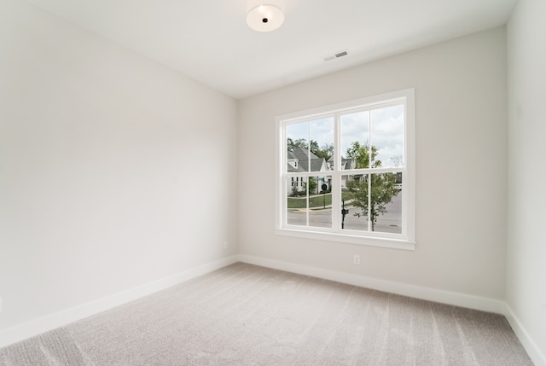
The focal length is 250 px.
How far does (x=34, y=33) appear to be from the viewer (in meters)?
2.14

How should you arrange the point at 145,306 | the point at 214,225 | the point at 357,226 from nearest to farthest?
1. the point at 145,306
2. the point at 357,226
3. the point at 214,225

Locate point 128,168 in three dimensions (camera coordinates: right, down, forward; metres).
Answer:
(-1.63, -0.16, 2.79)

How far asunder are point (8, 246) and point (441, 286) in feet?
13.2

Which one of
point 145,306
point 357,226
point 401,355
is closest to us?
point 401,355

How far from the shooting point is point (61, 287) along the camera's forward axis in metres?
2.25

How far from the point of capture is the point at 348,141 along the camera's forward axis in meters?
3.39

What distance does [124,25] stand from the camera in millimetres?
2420

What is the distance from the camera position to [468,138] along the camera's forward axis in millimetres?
2545

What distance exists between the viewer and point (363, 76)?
3.16 m

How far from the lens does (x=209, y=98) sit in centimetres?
381

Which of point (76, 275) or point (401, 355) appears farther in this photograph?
point (76, 275)

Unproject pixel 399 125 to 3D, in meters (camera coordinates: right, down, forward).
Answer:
(1.54, -0.70, 3.02)

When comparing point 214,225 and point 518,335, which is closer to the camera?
point 518,335

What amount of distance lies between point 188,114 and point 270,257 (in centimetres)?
248

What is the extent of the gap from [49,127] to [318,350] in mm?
2969

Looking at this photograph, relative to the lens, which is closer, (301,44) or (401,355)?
(401,355)

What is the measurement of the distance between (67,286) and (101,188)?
948mm

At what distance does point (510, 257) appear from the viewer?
7.51 feet

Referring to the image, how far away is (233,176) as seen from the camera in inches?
167

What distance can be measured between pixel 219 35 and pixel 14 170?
2.19 meters

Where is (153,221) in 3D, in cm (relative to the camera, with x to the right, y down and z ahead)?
(-146, 47, 304)

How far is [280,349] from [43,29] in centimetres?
338
